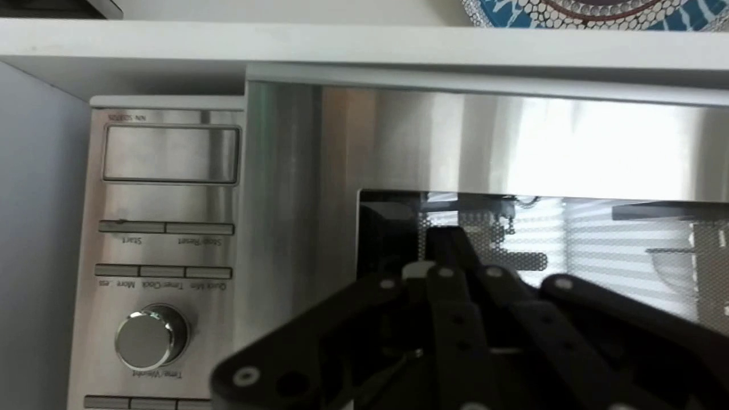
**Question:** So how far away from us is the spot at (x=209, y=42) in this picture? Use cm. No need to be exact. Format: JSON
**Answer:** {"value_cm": 20}

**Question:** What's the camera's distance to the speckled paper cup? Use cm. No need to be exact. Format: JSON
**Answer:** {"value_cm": null}

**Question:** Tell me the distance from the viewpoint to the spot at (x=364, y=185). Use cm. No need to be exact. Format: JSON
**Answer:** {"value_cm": 20}

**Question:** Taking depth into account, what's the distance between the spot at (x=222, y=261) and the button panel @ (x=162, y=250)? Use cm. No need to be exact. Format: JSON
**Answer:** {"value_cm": 3}

